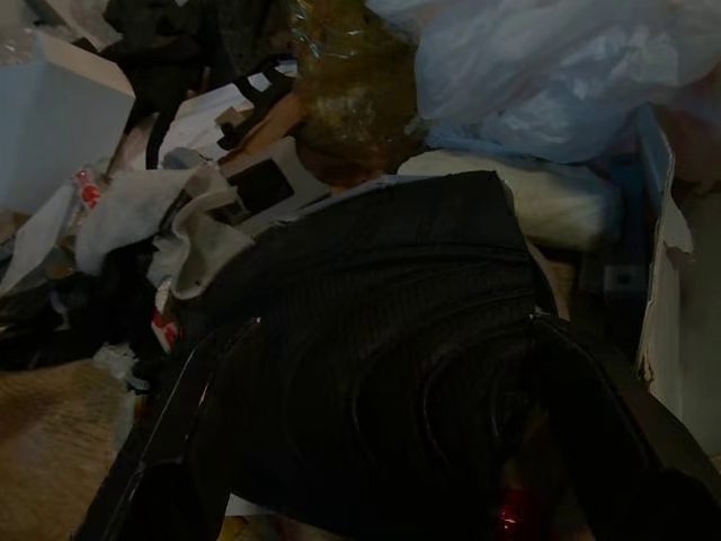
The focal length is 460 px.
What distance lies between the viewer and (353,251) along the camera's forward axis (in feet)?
0.38

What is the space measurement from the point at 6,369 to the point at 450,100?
1.027ft

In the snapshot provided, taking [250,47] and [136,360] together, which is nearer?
[136,360]

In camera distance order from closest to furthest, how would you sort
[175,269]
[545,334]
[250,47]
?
[545,334] → [175,269] → [250,47]

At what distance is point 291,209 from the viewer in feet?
0.77

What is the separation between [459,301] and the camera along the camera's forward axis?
104mm

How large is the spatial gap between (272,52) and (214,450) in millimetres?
317

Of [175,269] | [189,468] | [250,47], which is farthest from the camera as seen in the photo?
[250,47]

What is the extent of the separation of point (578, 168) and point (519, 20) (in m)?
0.07

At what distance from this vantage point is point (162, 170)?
8.30 inches

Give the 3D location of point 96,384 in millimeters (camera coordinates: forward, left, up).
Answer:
(258, 150, -69)

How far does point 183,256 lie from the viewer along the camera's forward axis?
0.633 ft

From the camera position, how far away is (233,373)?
0.09 m

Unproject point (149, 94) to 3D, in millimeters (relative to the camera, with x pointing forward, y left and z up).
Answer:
(393, 183, 147)

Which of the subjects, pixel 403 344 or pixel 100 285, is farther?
pixel 100 285

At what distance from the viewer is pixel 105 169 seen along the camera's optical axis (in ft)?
1.16

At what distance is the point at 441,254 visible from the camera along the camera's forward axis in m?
0.11

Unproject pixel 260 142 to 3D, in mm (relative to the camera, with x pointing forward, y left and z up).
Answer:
(296, 65, 79)

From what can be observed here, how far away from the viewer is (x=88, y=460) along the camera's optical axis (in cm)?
23.0

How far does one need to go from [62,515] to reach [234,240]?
0.15m

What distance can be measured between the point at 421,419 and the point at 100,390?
0.749 ft

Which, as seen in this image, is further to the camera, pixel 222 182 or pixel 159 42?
pixel 159 42

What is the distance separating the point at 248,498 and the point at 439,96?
137 millimetres
